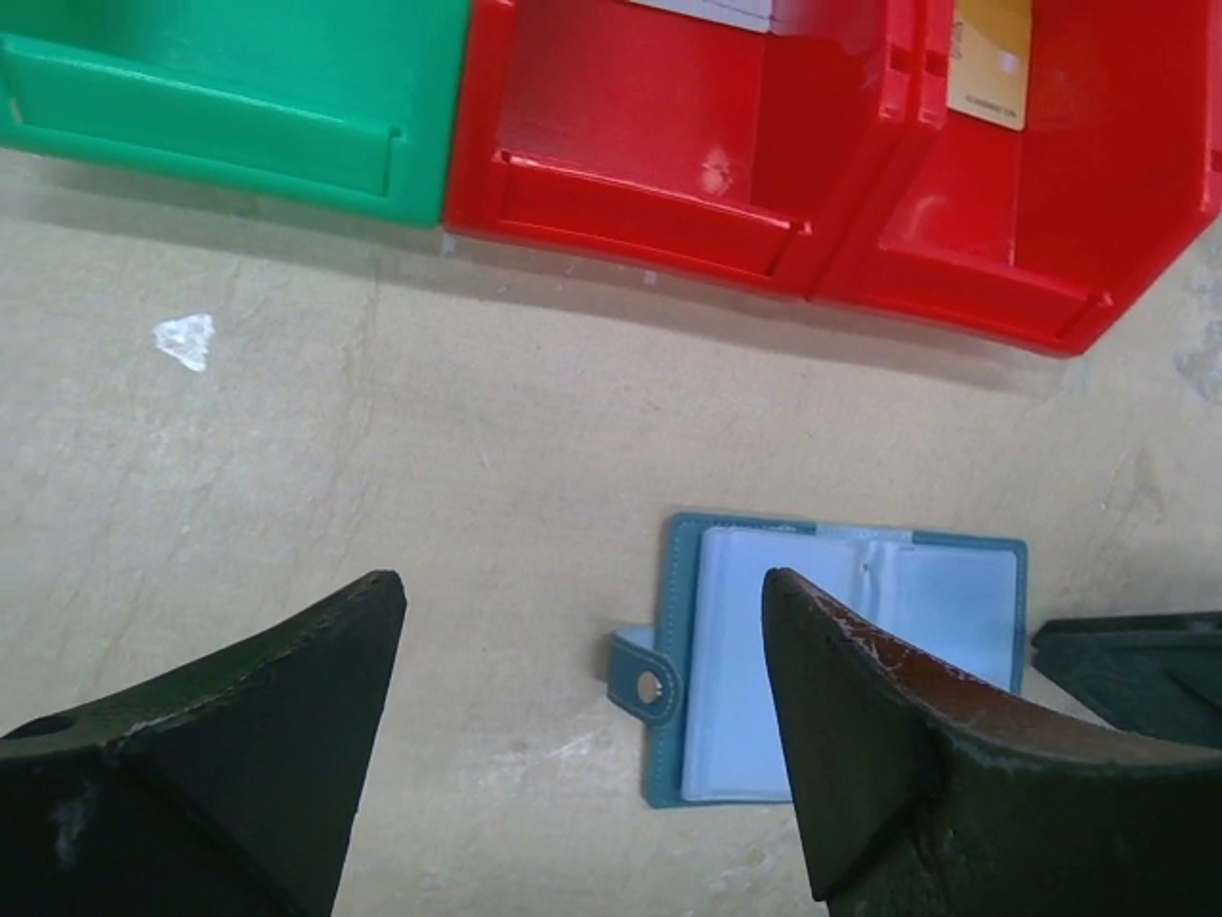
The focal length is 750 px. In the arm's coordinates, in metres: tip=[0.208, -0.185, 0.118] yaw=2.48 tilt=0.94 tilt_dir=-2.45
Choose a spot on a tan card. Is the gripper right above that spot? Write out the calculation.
Tan card: pixel (990, 39)
Spot straight below the gripper: (504, 562)
Error right in the picture ≈ 0.195 m
Error up in the picture ≈ 0.214 m
Picture right, in the arm's axes = (cos(yaw), sin(yaw)) = (cos(2.48), sin(2.48)) = (-0.789, 0.614)
Picture up, in the arm's axes = (-sin(yaw), cos(yaw)) = (-0.614, -0.789)
Move = error right × picture right + error up × picture up = 0.195 × (-0.789, 0.614) + 0.214 × (-0.614, -0.789) = (-0.285, -0.049) m
New position = tip + move = (0.208, -0.185) + (-0.285, -0.049) = (-0.077, -0.234) m
Distance to move = √((-0.285)² + (-0.049)²) = 0.289 m
Lined up (within 0.02 m)? 0.289 ≥ 0.02, so no
